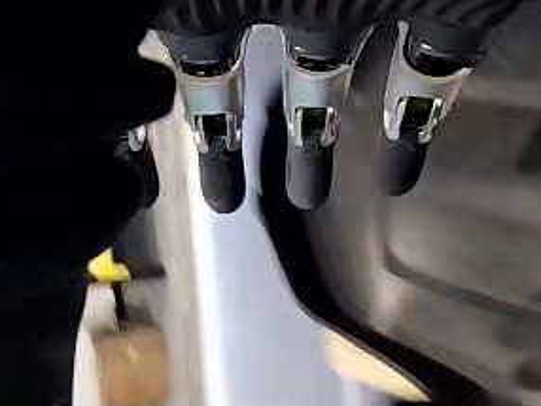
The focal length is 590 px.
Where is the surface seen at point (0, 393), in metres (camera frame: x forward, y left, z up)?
(0.070, 0.032, -0.023)

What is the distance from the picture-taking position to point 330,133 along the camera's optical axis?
0.513ft

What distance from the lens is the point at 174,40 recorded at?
11.4 cm

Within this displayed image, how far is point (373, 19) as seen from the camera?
86mm

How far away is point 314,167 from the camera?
162 millimetres

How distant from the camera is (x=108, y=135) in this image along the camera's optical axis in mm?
65

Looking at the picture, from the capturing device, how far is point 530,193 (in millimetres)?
185

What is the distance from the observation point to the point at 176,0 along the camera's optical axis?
0.069 meters

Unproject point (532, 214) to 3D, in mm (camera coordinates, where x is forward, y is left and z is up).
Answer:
(185, -81, -4)

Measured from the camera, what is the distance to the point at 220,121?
0.154 m

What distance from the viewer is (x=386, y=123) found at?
14.5cm

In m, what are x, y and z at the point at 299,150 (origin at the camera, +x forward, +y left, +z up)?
(0.162, -0.008, 0.014)
